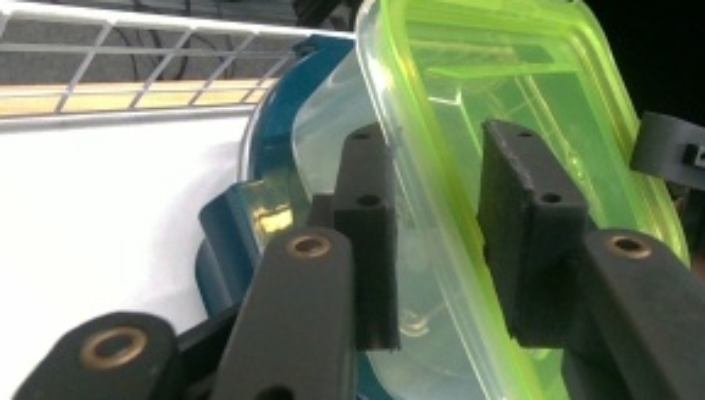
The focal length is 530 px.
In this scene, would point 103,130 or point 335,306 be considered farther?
point 103,130

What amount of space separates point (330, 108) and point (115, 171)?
0.09 metres

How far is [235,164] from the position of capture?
225mm

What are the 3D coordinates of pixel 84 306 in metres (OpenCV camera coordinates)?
(-0.079, 0.031, 0.165)

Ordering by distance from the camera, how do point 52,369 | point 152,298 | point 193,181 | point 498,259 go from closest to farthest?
point 52,369 < point 498,259 < point 152,298 < point 193,181

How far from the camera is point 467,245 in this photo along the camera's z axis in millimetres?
101

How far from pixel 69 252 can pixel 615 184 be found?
0.639 feet

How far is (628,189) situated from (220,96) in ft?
0.58

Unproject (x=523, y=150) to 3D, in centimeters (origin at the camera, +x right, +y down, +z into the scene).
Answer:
(3.0, -0.9, 9.1)

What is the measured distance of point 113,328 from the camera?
6.5cm

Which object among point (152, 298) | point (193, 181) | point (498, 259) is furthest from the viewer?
point (193, 181)

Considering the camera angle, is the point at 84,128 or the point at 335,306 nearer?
the point at 335,306

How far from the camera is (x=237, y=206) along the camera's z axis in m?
0.14

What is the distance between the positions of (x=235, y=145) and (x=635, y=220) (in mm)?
168

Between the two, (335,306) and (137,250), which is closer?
(335,306)

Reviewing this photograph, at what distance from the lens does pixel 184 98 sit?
8.80 inches

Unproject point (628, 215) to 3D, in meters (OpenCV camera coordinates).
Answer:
(0.111, 0.006, 0.203)

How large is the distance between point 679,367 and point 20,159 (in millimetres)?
187

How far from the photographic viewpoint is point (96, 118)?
196mm

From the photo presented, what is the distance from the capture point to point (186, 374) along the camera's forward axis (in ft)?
0.21

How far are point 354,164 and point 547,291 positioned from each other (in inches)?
1.55

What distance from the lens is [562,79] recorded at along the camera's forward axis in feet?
0.64

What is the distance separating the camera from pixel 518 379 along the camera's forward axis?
0.10m
